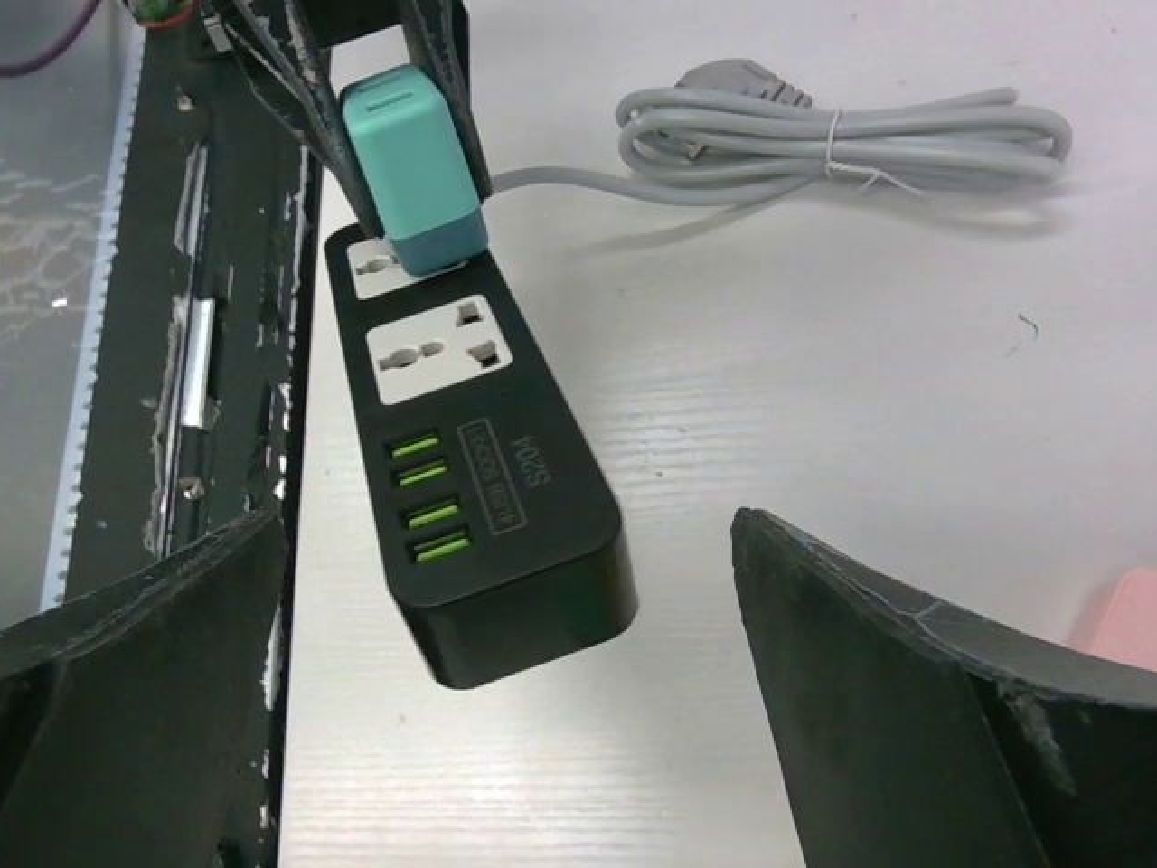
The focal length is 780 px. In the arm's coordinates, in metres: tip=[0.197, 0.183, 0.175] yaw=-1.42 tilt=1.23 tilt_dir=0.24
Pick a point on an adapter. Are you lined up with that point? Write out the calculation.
Adapter: at (496, 514)
Going straight down, the gripper lands at: (509, 530)
Offset right in the image: about -0.003 m
Offset up in the image: about 0.005 m
Image right, in the arm's axes = (cos(yaw), sin(yaw)) = (cos(-1.42), sin(-1.42)) = (0.150, -0.989)
Image up, in the arm's axes = (-sin(yaw), cos(yaw)) = (0.989, 0.150)
Move = offset right * image right + offset up * image up = -0.003 * (0.150, -0.989) + 0.005 * (0.989, 0.150) = (0.004, 0.004) m
New position = tip + move = (0.197, 0.183) + (0.004, 0.004) = (0.201, 0.187) m
Length of the move = sqrt(0.004^2 + 0.004^2) = 0.006 m
Lined up (within 0.02 m)? 0.006 < 0.02, so yes
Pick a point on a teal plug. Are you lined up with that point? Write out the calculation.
Teal plug: at (400, 127)
Going straight down, the gripper lands at: (509, 530)
Offset right in the image: about -0.029 m
Offset up in the image: about 0.104 m
Image right, in the arm's axes = (cos(yaw), sin(yaw)) = (cos(-1.42), sin(-1.42)) = (0.150, -0.989)
Image up, in the arm's axes = (-sin(yaw), cos(yaw)) = (0.989, 0.150)
Move = offset right * image right + offset up * image up = -0.029 * (0.150, -0.989) + 0.104 * (0.989, 0.150) = (0.099, 0.044) m
New position = tip + move = (0.197, 0.183) + (0.099, 0.044) = (0.296, 0.227) m
Length of the move = sqrt(0.099^2 + 0.044^2) = 0.108 m
Lined up (within 0.02 m)? 0.108 >= 0.02, so no
